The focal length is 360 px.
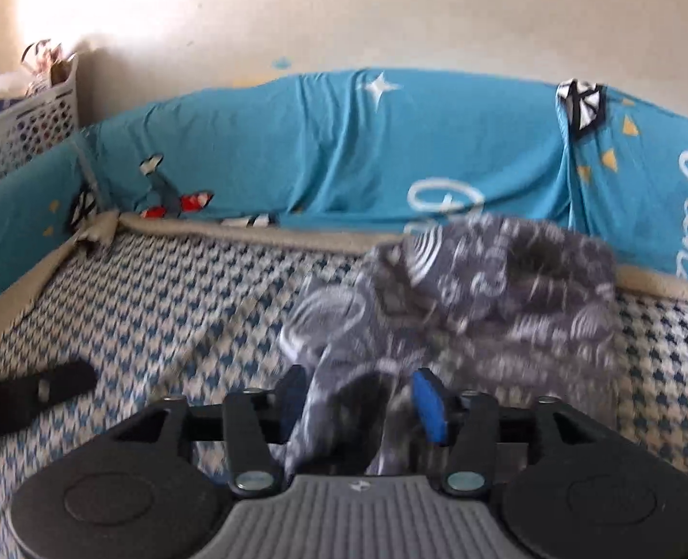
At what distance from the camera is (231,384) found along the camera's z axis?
0.774ft

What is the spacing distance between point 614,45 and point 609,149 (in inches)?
6.34

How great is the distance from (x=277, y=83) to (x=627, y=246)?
40.0cm

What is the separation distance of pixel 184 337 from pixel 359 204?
210mm

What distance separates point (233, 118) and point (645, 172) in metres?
0.440

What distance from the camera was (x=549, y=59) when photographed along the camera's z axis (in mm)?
296

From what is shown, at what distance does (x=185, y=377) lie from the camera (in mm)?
242

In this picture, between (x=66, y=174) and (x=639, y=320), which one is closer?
(x=639, y=320)

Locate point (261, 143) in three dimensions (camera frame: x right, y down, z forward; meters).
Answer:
(-0.093, -0.152, 0.375)

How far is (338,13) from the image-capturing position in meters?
0.349

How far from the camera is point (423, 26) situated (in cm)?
33.0

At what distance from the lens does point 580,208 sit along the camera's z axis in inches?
10.60

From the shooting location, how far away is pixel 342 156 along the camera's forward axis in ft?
1.133

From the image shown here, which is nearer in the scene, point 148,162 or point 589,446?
point 589,446

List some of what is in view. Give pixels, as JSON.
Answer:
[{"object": "dark grey printed cloth", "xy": [477, 284]}]

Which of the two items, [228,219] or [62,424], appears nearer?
[62,424]

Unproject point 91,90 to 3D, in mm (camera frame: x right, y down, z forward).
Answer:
(-507, -378, 511)

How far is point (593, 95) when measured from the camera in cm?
24.3
